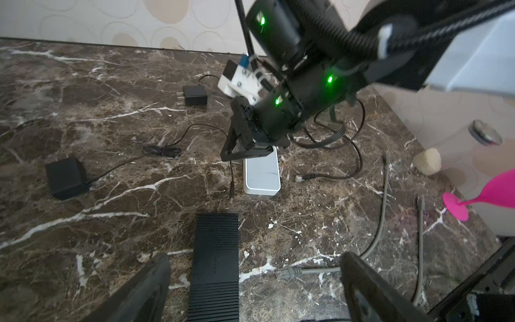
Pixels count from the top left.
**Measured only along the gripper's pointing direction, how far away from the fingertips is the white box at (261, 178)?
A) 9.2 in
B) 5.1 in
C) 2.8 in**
A

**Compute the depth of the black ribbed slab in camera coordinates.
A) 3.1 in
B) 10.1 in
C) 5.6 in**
B

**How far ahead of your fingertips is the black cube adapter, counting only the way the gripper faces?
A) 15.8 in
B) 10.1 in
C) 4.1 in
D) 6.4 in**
D

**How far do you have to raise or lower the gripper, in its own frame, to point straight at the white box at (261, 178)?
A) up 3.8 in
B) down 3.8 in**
B

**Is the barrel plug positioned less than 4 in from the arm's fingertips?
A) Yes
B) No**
B

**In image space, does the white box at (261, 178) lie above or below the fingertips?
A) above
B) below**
A

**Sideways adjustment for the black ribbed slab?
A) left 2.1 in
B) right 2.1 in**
A

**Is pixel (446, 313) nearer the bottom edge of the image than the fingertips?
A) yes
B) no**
A

